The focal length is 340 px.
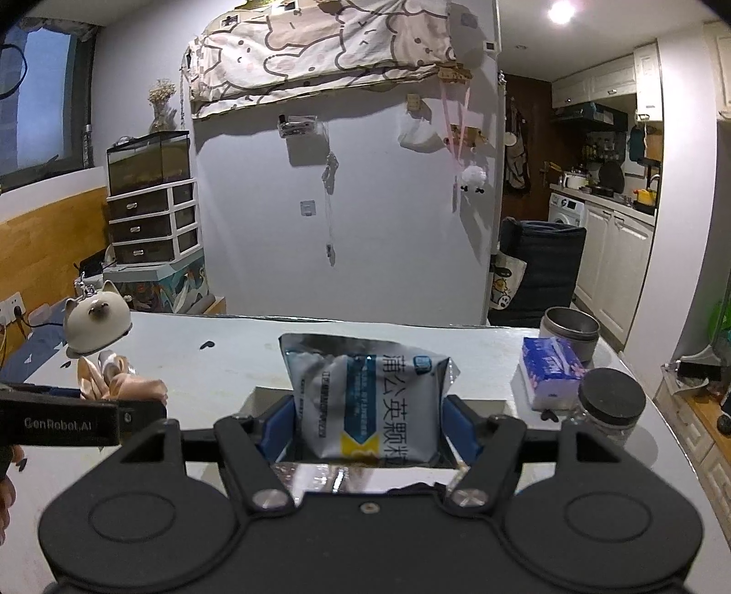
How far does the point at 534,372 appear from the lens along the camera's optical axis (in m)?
0.435

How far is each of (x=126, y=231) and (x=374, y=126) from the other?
99.3 cm

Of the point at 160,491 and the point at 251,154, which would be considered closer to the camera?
the point at 160,491

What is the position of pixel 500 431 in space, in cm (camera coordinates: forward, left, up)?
(8.2, -3.4, -3.0)

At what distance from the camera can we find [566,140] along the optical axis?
8.434 ft

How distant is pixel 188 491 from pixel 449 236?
1201mm

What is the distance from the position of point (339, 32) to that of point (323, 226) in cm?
72.3

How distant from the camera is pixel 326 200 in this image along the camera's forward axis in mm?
1154

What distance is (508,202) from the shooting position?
2.937 m

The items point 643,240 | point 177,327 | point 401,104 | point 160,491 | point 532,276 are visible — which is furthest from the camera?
point 643,240

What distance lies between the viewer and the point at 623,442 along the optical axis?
316mm

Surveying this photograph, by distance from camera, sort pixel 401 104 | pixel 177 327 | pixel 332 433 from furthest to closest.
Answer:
1. pixel 401 104
2. pixel 177 327
3. pixel 332 433

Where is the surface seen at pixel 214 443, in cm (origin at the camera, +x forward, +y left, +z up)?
(8.1, 4.3, -3.4)

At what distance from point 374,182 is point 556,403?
0.940 metres

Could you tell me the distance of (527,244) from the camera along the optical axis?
1.182 m

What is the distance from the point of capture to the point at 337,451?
11.5cm

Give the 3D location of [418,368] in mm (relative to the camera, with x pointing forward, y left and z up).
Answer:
(126, -17, -19)

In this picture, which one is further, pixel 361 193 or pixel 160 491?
pixel 361 193

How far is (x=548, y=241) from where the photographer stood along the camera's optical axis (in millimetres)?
1167

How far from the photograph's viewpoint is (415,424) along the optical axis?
0.387 feet

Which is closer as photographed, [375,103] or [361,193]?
[375,103]

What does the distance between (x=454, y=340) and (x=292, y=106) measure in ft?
3.170

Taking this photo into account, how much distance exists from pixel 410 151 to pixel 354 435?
1.112 meters
